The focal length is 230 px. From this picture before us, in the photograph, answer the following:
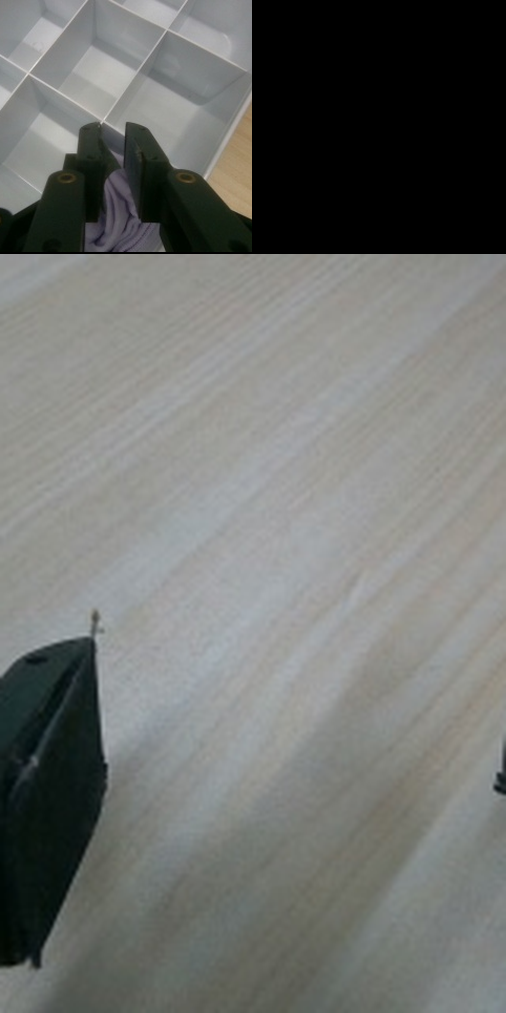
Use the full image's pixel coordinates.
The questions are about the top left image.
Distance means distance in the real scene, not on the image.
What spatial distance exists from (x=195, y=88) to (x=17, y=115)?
0.149 m

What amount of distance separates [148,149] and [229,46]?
0.600 ft

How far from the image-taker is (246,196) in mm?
195

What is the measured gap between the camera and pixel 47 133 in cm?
19.3

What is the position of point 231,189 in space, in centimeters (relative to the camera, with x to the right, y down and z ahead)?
(8.2, 5.0, 19.5)

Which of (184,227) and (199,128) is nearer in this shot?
(184,227)

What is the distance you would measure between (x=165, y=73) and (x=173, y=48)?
34mm

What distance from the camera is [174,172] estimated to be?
2.98 inches

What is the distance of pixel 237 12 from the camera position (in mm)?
205

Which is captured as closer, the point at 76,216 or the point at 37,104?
the point at 76,216

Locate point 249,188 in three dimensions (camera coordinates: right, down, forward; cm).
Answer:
(9.6, 4.9, 19.6)

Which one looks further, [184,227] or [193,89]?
[193,89]

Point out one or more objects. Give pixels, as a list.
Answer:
- lilac cloth (115, 210)

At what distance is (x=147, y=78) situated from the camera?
0.691 feet

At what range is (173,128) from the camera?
20.3 cm

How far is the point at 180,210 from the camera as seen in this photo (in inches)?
2.43

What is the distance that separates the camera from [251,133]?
207mm

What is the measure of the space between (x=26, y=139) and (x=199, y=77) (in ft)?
0.499
